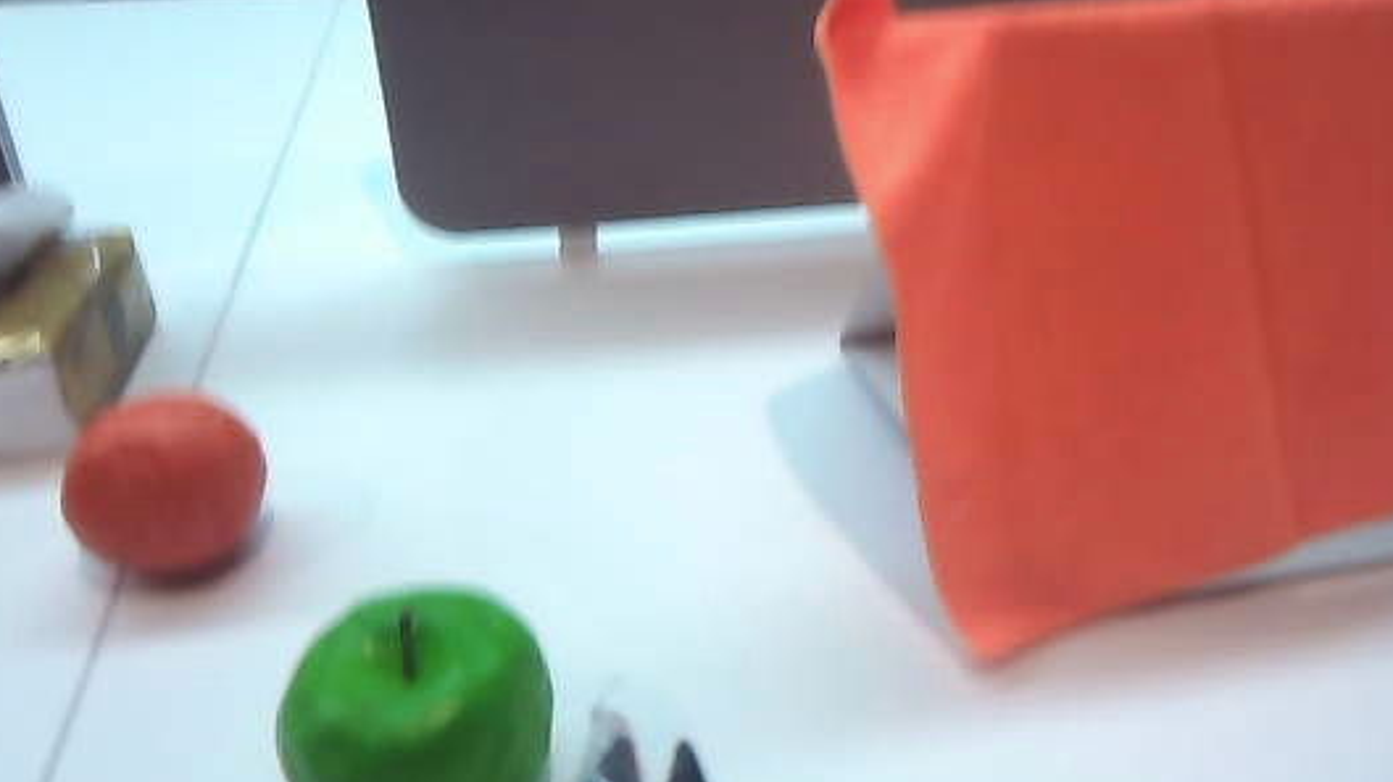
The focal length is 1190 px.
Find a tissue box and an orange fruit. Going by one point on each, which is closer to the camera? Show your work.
Tissue box: pixel (17, 327), depth ≈ 54.0 cm
Orange fruit: pixel (164, 480), depth ≈ 44.7 cm
Compare the depths: 44.7 < 54.0
Closer: orange fruit
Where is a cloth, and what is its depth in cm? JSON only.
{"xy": [1162, 275], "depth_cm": 44.0}
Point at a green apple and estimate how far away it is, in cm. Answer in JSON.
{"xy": [417, 722], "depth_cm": 33.7}
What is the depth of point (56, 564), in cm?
49.1
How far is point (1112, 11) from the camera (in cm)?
42.5
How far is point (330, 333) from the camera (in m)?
0.658
